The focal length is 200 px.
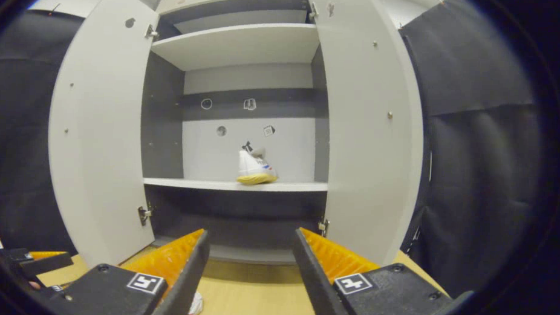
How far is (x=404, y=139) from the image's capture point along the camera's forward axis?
0.153 metres

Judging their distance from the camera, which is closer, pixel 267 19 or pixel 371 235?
pixel 371 235

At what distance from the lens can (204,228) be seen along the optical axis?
21.16 inches

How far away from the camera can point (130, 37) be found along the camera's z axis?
28.4 centimetres

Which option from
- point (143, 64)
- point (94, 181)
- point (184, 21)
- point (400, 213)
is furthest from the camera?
point (184, 21)

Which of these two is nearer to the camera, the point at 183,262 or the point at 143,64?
the point at 183,262

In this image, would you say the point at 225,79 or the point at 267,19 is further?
the point at 225,79

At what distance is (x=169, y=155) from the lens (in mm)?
569

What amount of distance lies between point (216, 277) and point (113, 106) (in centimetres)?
57.9

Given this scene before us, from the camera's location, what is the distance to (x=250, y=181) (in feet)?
1.283

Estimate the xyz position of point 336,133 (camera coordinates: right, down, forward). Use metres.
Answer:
(0.107, -0.051, 0.350)

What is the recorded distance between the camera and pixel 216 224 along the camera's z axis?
572 mm

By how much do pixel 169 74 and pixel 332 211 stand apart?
2.203 feet

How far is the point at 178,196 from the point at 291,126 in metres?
0.486

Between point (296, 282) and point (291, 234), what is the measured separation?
0.556 feet

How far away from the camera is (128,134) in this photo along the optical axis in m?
0.351

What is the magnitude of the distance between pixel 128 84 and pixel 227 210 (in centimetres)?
57.2

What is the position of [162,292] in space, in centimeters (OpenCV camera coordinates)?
(-4.9, 7.0, 5.3)

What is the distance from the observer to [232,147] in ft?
2.205

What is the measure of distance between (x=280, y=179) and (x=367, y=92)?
50.7cm

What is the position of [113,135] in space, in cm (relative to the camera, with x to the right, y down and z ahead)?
(-35.4, -5.5, 29.9)

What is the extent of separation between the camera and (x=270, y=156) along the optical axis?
671 mm

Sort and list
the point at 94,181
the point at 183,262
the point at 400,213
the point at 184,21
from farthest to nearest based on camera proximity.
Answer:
the point at 184,21
the point at 94,181
the point at 400,213
the point at 183,262
